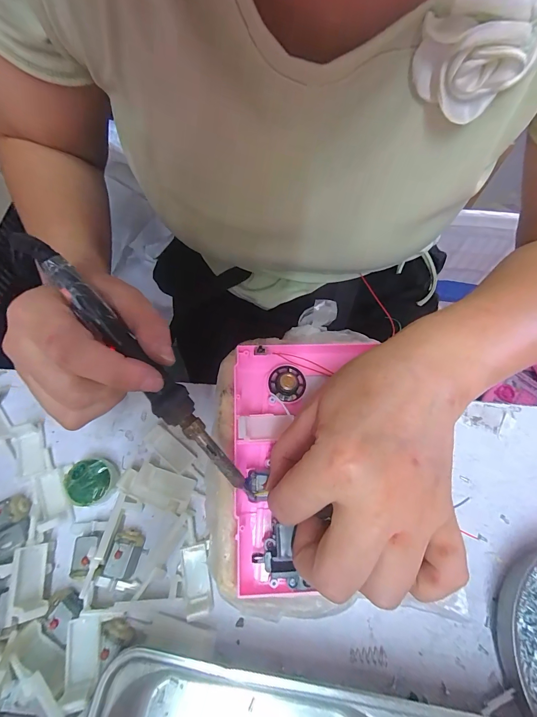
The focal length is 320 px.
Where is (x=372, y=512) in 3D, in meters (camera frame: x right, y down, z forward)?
(0.044, 0.066, 0.138)

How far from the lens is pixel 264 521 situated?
216 millimetres

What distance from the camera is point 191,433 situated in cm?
19.0

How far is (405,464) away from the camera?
144 mm

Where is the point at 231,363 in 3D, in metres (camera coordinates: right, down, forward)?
(-0.029, 0.004, 0.254)

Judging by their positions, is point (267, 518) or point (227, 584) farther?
point (267, 518)

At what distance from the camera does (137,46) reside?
18.0cm

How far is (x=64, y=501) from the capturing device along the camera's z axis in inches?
9.36

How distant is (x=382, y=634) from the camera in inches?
8.54

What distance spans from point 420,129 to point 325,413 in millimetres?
166

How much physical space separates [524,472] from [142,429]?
1.042ft

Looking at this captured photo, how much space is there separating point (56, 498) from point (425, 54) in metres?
0.351

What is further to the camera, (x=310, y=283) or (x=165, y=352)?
(x=310, y=283)

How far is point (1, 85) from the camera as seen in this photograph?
25.2cm

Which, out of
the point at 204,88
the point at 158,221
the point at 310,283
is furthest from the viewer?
the point at 158,221

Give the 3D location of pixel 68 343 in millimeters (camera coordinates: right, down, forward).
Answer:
(-98, -7, 158)

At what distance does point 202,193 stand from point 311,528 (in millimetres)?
223

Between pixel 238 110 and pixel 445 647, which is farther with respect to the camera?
pixel 445 647

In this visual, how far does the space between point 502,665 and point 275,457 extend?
0.207 meters

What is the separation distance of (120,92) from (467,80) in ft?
0.680

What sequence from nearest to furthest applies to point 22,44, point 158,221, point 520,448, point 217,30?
point 217,30, point 22,44, point 520,448, point 158,221

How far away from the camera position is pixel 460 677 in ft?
0.693

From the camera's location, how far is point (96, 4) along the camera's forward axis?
6.67 inches
